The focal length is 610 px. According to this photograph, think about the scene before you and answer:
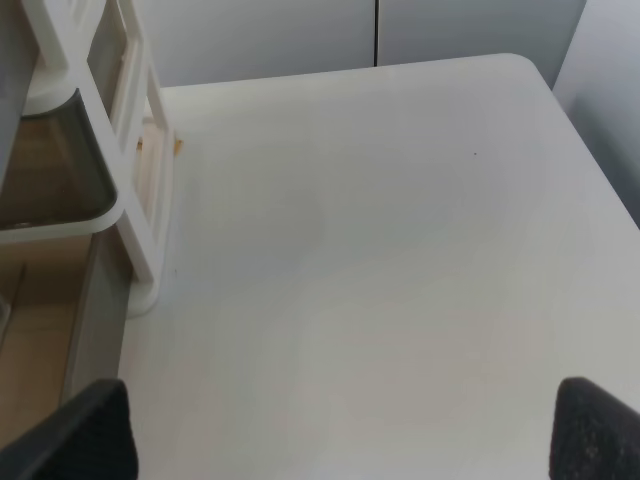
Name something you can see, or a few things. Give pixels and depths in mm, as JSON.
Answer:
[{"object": "brown drawer wall", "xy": [60, 161], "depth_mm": 372}]

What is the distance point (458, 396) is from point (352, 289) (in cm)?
12.2

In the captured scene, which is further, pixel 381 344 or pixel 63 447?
pixel 381 344

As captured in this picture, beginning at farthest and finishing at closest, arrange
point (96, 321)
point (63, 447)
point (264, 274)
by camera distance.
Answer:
point (264, 274) → point (96, 321) → point (63, 447)

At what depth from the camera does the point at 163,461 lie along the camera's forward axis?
0.413m

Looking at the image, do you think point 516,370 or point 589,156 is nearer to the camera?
point 516,370

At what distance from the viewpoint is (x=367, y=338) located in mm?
476

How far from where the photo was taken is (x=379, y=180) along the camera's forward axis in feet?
1.950

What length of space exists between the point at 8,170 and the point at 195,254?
7.31 inches

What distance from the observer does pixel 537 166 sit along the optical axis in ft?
1.983

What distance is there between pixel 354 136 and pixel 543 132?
19.6 cm

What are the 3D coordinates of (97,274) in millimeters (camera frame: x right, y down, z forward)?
(-149, 22, 408)

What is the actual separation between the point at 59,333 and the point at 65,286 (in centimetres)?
4.4

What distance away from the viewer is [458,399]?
440 mm

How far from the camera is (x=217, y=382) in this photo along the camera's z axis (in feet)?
1.484

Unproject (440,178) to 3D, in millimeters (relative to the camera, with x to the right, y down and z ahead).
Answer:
(115, -61, 594)

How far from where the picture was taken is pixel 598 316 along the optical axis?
48.5 cm

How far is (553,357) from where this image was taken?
46.1cm
